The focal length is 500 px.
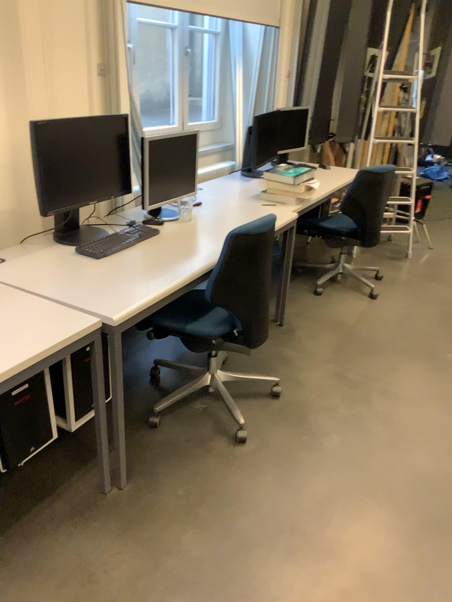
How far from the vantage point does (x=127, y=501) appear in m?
1.83

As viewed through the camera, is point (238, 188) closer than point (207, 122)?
Yes

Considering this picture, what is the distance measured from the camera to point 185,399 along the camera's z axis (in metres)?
2.40

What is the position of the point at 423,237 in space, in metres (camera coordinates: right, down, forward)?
(1.91, -0.55, 4.80)

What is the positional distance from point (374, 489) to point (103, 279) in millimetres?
1317

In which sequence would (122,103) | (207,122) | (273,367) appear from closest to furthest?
(122,103) < (273,367) < (207,122)

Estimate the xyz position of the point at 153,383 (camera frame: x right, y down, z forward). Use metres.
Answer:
(-0.35, 0.43, 2.42)

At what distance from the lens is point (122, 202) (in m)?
2.66

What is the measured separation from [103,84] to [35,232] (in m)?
0.81

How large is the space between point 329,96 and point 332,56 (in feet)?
1.04

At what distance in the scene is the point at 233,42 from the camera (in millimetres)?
4328

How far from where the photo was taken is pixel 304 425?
2270 millimetres

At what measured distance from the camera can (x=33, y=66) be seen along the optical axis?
2.07m

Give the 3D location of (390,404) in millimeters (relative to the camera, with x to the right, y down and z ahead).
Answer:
(813, 540, 2445)

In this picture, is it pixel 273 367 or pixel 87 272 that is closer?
pixel 87 272

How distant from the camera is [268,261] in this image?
2.05 meters

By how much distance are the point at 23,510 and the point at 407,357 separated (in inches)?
82.9

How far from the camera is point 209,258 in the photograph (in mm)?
2070

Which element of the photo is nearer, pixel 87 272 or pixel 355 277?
pixel 87 272

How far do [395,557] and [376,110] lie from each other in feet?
11.5

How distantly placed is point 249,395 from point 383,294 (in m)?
1.71

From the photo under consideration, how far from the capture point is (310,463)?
6.73 feet

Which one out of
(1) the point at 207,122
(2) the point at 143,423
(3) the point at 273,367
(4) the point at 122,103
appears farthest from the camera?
(1) the point at 207,122
